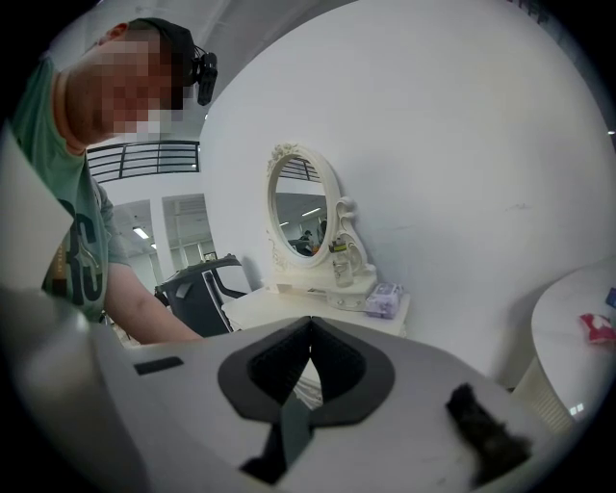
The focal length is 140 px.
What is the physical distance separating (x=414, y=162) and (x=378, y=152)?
0.14 meters

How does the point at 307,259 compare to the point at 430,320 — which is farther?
the point at 307,259

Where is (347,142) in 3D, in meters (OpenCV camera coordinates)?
(0.157, -0.438, 0.532)

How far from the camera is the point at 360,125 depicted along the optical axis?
0.48 m

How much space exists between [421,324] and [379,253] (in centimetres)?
36.7

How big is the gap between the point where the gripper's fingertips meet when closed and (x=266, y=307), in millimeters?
709

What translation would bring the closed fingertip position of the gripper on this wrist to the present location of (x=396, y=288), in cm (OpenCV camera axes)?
(30.6, 9.5, 35.2)

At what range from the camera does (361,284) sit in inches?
20.35

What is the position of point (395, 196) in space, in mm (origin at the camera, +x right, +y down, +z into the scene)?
(310, -182, 479)

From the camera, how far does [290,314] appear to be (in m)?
0.60

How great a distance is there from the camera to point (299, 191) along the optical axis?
768mm

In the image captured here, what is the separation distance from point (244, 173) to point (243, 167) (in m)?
0.06

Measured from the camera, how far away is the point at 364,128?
47.3 centimetres

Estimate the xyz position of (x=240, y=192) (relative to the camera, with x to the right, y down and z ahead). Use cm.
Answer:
(-65.9, -50.5, 123.5)

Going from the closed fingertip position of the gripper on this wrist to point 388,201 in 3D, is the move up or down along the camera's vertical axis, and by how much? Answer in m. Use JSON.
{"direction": "up", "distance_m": 0.221}

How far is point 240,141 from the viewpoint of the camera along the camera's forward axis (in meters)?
1.08

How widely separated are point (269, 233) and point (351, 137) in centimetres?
73.1

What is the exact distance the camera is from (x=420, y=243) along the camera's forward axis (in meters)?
0.46

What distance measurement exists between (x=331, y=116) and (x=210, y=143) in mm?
2273

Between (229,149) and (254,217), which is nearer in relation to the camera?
(254,217)

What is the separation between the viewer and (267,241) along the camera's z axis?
1088mm

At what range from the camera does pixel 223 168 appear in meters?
1.44

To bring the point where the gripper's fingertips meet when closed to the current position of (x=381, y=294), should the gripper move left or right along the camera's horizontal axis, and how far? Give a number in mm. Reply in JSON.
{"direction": "right", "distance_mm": 243}

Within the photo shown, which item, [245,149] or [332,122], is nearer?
[332,122]

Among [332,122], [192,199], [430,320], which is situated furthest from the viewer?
[192,199]

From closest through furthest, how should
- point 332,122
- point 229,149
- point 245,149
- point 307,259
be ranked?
point 332,122, point 307,259, point 245,149, point 229,149

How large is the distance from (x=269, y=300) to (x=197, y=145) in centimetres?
363.5
